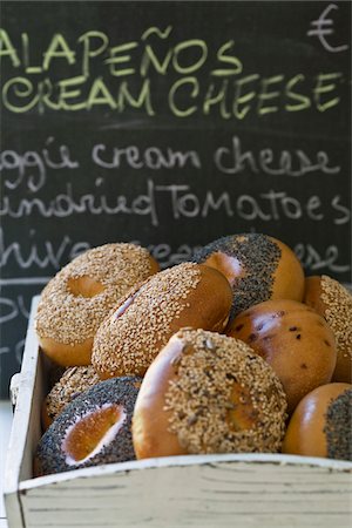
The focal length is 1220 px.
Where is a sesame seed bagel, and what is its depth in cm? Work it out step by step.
Pixel: (208, 399)
Opposite edges: (135, 405), (284, 396)
Size in the image = sqrt((284 - 135)**2 + (405 - 396)**2) = 149 px
True size ~ 10.5 cm
Distance = focal length * true size / size in the image = 1220 * 10.5 / 149 = 86.0 cm
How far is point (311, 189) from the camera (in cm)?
122.5
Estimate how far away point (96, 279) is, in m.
1.062
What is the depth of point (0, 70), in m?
1.196
